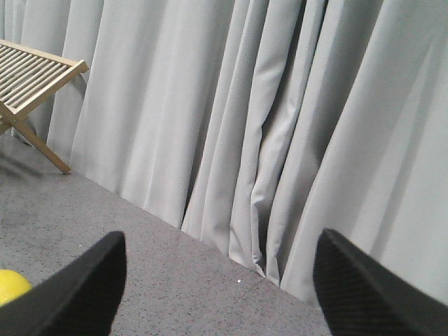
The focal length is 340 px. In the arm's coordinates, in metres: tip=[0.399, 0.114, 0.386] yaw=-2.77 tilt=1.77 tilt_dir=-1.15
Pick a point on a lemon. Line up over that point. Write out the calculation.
Lemon: at (15, 285)
Spot straight below the gripper: below the image
Offset right in the image: about -0.172 m
Offset up in the image: about 0.197 m
Image right, in the arm's axes = (cos(yaw), sin(yaw)) = (cos(-2.77), sin(-2.77)) = (-0.932, -0.363)
Image up, in the arm's axes = (-sin(yaw), cos(yaw)) = (0.363, -0.932)
Move = offset right * image right + offset up * image up = -0.172 * (-0.932, -0.363) + 0.197 * (0.363, -0.932) = (0.232, -0.121) m
Goal = tip + move = (0.399, 0.114) + (0.232, -0.121) = (0.631, -0.007) m
Distance to move = sqrt(0.232^2 + (-0.121)^2) = 0.262 m
Lined up to begin with (within 0.02 m)? 0.262 >= 0.02, so no
